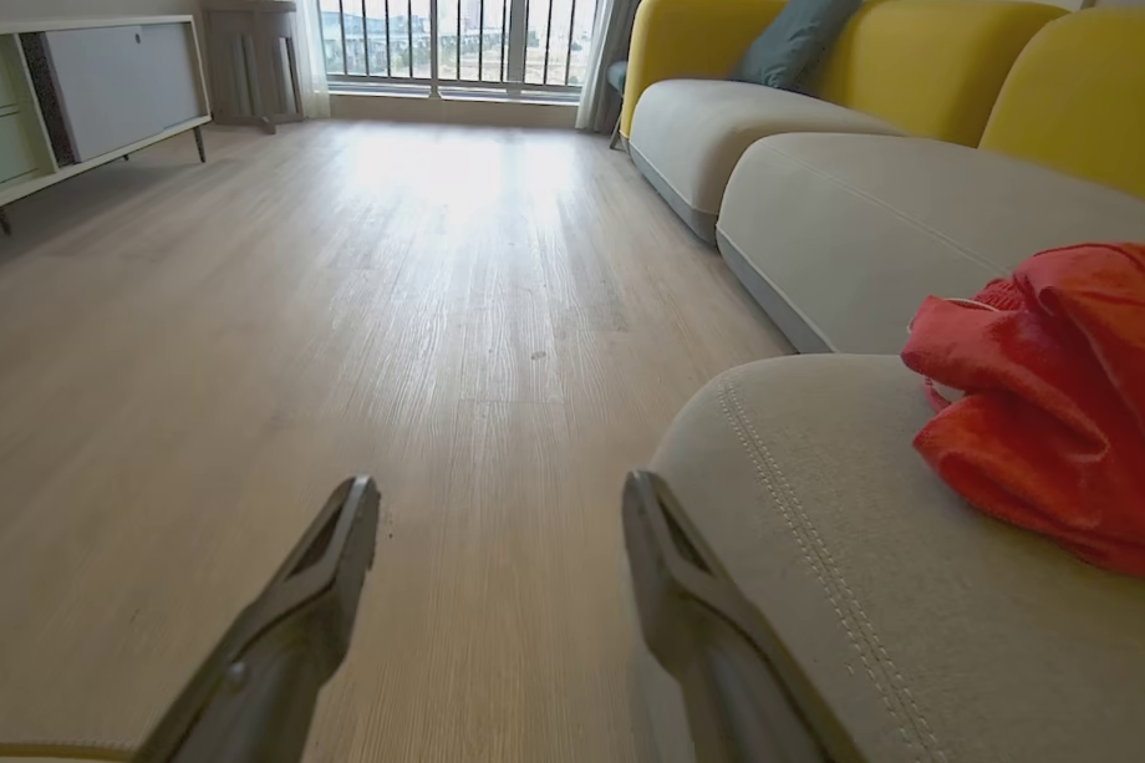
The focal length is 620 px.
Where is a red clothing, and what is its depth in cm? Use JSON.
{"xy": [1112, 438], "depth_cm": 25.0}
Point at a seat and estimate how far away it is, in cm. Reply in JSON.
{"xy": [1051, 690], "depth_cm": 21.8}
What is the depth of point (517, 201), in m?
2.104
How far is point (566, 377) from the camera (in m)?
1.117
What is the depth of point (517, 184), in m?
2.286
